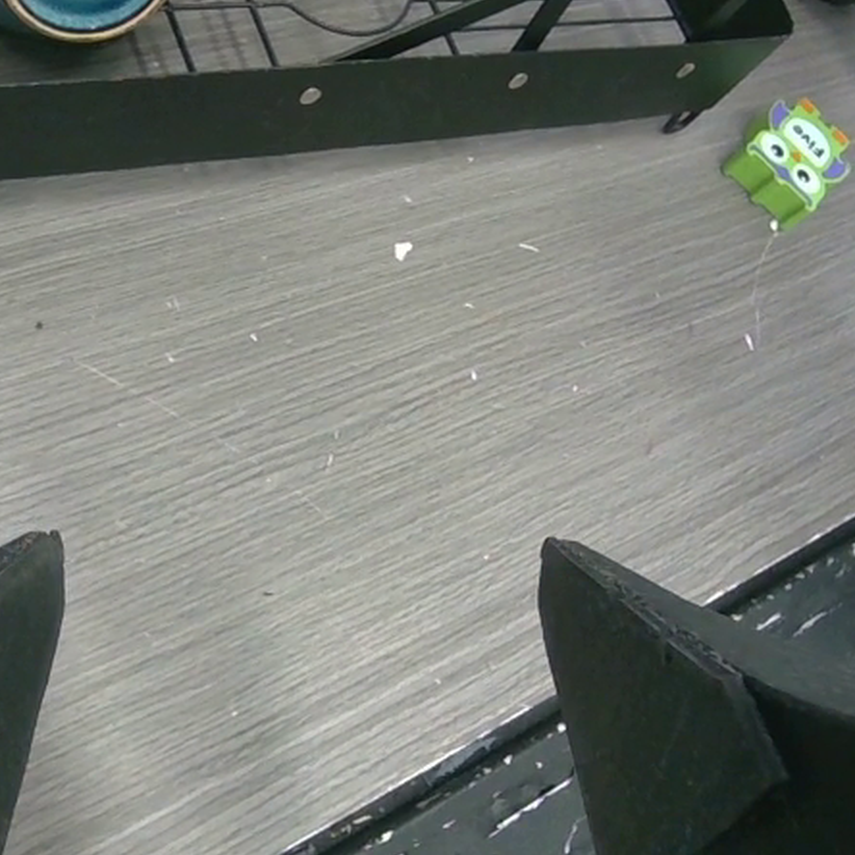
- Lateral offset, tool tip to the dish rack near [247, 74]? Tell me briefly.
- Best guess: 0.019 m left.
- side-to-side offset of the green toy near [784, 164] from fingertips
Tell me briefly.
- It comes to 0.249 m right.
- Along the approach direction, how far is the green toy near [784, 164] past the fingertips? Tell me briefly.
- 0.313 m in the pointing direction.
- camera to the dish rack near [247, 74] distance pls
Tell me briefly.
- That's 0.279 m.
